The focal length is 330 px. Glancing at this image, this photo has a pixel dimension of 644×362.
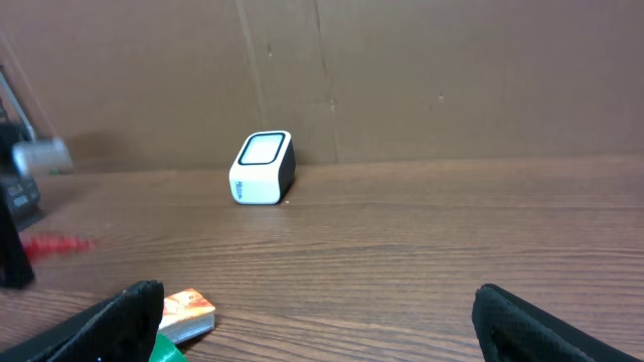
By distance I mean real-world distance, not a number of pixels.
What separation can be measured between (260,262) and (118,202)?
41.0cm

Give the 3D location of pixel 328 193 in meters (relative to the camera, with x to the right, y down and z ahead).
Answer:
(0.016, 0.023, 0.548)

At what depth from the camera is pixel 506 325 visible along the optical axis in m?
0.08

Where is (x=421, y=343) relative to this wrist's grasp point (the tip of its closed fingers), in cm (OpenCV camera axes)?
(8.7, 10.5, 18.2)

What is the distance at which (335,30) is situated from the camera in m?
0.55

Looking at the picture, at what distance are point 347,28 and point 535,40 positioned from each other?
0.28m

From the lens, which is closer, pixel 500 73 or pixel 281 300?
pixel 281 300

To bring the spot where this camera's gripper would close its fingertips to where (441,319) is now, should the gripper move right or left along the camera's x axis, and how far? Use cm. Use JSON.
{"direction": "right", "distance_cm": 11.1}

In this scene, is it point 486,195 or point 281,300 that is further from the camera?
point 486,195

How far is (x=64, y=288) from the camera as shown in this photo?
42.3 cm

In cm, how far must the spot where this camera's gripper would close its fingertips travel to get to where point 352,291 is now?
26.4

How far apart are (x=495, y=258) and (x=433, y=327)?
119mm

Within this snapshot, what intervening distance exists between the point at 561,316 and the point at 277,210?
374 mm

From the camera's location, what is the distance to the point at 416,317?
0.30 meters

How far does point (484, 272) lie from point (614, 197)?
0.23m

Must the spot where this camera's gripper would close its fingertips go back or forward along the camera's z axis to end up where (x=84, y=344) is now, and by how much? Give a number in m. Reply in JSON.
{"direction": "back", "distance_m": 0.029}

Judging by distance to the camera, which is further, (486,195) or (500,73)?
(500,73)

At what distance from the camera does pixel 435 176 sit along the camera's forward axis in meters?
0.54

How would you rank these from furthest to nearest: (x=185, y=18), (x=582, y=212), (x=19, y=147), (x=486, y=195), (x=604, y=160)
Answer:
(x=185, y=18) > (x=604, y=160) > (x=486, y=195) > (x=582, y=212) > (x=19, y=147)

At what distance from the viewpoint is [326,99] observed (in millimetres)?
604

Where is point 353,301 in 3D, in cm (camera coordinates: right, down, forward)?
(3.5, 12.3, 33.0)

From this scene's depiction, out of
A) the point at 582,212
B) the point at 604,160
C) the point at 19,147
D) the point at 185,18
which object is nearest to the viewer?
the point at 19,147

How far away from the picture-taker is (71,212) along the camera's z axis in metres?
0.64

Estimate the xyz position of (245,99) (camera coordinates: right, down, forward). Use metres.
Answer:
(-0.147, -0.160, 0.648)

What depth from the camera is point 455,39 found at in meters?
0.51

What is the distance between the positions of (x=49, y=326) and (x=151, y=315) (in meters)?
0.40

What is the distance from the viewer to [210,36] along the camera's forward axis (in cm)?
60.9
